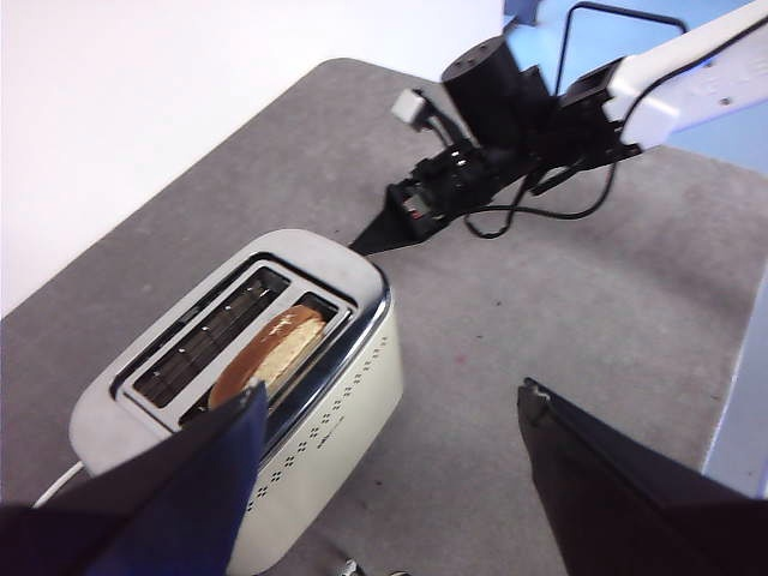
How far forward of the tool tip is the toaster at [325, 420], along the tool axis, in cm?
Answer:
Roughly 23.9 cm
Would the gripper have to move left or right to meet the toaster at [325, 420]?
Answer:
Left
